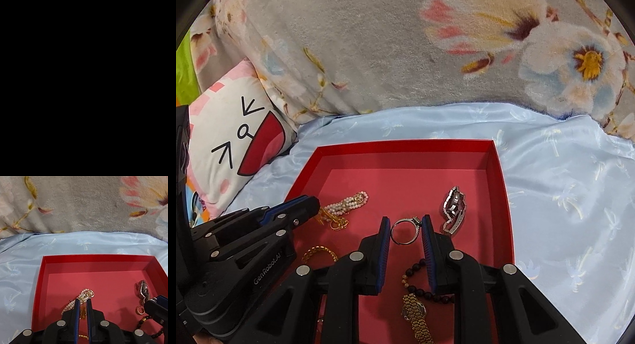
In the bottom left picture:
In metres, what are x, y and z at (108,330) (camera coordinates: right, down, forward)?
(0.017, 0.049, 0.065)

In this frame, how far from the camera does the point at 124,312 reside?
0.171 metres

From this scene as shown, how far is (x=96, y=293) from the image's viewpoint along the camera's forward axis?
7.76 inches

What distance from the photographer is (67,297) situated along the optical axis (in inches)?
7.36

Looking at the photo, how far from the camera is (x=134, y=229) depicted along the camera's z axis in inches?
12.37

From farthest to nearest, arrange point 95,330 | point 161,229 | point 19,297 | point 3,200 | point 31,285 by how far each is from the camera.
point 161,229 > point 3,200 > point 31,285 > point 19,297 > point 95,330

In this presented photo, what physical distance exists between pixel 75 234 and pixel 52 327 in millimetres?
271

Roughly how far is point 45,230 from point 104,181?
220 millimetres

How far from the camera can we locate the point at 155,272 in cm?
21.4

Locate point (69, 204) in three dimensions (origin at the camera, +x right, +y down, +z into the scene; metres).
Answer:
(-0.037, -0.145, 0.261)

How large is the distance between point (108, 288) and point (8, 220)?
1.154 feet

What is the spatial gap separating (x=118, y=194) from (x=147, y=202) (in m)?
0.084

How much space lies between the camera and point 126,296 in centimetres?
19.5

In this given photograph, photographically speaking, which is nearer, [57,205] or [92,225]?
[57,205]

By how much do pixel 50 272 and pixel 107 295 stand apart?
0.121 m

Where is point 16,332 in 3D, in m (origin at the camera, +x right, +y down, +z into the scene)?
(-0.114, 0.117, 0.130)

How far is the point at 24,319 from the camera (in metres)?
0.150

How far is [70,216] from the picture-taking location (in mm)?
291

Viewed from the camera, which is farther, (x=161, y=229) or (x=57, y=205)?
(x=161, y=229)

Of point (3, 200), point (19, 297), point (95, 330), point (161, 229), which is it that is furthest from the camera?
point (161, 229)

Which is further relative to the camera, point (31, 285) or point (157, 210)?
point (157, 210)

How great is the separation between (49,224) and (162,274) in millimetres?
320

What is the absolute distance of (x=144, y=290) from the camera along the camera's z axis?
0.187m
